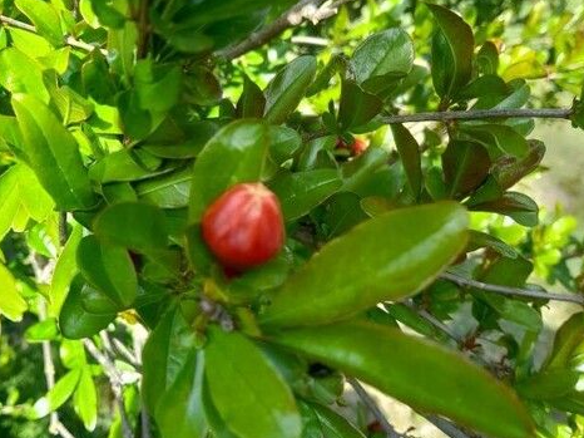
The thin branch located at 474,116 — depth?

About 29.2 cm.

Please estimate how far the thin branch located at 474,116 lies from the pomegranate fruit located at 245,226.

About 12.4 cm.

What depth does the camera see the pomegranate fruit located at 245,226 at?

About 19.1 cm.

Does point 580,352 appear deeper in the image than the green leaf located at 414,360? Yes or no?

Yes.

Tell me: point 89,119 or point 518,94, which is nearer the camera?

Point 89,119.

